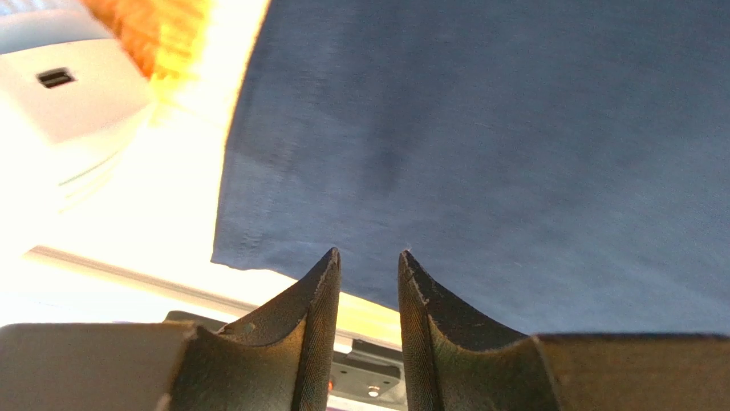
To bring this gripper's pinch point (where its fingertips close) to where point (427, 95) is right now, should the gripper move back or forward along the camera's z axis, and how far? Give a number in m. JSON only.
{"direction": "back", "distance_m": 0.020}

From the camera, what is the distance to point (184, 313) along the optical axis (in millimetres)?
284

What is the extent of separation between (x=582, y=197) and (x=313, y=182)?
0.383ft

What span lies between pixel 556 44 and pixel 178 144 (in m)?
0.15

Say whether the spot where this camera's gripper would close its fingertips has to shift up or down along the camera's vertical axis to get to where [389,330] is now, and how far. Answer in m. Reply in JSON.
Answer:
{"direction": "down", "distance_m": 0.071}

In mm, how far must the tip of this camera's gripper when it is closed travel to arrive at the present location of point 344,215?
39

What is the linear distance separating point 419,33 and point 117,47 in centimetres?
8.8

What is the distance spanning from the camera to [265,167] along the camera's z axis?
0.538 ft

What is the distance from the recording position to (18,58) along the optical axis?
7.4 cm

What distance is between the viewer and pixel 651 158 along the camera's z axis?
5.43 inches

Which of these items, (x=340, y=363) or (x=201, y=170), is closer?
(x=201, y=170)

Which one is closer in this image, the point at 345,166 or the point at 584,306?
the point at 345,166

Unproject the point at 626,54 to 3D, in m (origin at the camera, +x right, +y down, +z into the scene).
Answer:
(0.079, -0.047, 0.112)

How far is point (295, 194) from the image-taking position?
0.572ft

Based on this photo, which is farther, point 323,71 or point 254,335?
point 323,71

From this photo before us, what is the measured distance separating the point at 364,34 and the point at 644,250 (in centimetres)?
16.5

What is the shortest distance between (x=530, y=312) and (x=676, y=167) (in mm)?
124

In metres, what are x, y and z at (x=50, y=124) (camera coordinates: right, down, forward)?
(-0.067, -0.018, 0.077)

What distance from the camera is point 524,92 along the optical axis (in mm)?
125

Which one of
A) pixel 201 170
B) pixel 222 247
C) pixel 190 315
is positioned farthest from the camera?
pixel 190 315

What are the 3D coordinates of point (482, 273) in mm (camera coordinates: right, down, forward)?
(63, 36, 207)

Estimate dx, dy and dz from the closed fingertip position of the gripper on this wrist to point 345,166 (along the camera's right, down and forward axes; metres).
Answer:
(-0.010, -0.037, 0.009)

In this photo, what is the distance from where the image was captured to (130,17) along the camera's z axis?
12.1 cm

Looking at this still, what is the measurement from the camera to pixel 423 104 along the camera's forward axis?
13.2cm

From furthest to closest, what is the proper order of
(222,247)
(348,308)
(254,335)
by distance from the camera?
(348,308) > (222,247) > (254,335)

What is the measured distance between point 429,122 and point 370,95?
0.95 inches

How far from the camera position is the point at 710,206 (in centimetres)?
15.1
